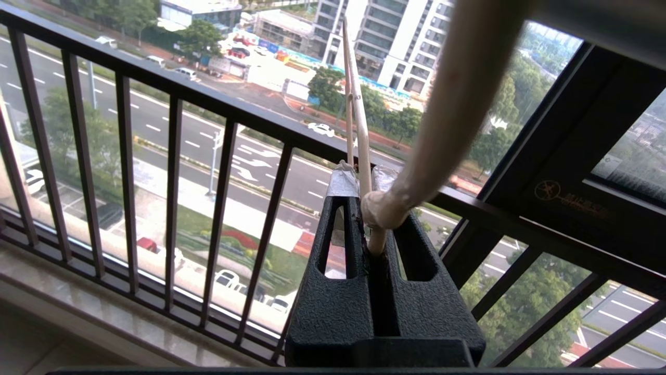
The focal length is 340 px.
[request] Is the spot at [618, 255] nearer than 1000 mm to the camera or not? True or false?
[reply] true
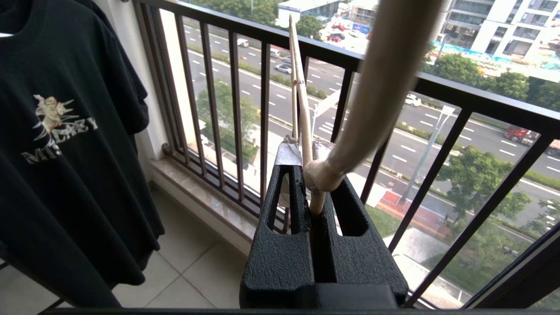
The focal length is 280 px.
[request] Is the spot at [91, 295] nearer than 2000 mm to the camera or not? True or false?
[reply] true
